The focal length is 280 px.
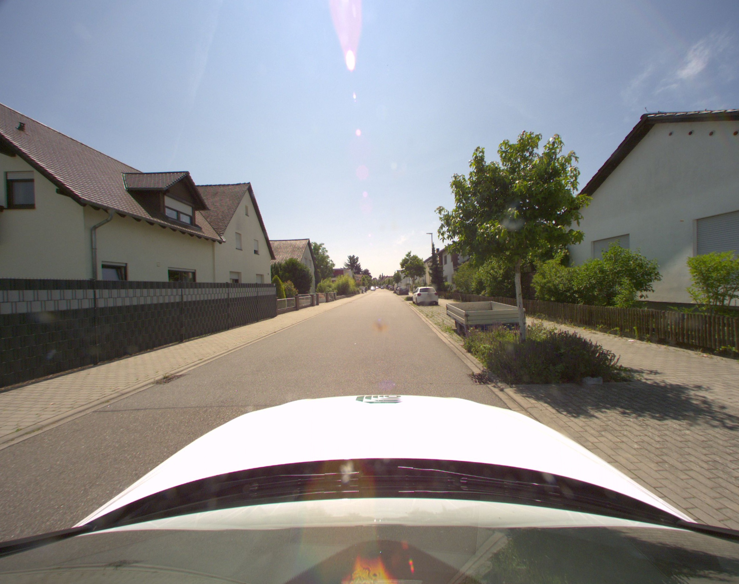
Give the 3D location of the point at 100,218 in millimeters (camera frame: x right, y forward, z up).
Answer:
(-9297, 9389, 2397)

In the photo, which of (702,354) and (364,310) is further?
(364,310)

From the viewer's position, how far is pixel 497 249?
236 inches

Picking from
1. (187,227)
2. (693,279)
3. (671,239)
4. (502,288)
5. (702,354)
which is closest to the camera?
(702,354)

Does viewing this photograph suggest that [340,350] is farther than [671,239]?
No

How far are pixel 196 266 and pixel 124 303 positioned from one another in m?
8.45

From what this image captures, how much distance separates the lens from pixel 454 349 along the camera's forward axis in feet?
22.9

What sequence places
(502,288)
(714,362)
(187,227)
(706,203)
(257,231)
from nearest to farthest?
(714,362) < (706,203) < (187,227) < (502,288) < (257,231)

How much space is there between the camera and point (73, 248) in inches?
348

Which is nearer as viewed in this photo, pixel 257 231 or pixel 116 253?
pixel 116 253

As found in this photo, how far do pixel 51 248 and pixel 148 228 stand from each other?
294cm

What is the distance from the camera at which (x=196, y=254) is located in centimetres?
1446

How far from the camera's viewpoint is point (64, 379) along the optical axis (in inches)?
199

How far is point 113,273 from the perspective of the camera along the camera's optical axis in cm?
1013

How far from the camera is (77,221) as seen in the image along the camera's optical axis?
886 cm

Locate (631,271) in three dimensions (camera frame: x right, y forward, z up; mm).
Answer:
(8310, 8928, 616)

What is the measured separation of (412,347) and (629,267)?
7729 millimetres

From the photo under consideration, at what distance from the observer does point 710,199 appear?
25.4 feet

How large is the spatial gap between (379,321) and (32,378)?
9.63 m

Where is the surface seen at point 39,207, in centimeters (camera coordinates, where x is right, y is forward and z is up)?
(-1073, 885, 263)

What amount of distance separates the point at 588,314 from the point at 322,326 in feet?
30.0

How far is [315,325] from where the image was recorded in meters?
11.6

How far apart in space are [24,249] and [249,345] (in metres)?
8.18
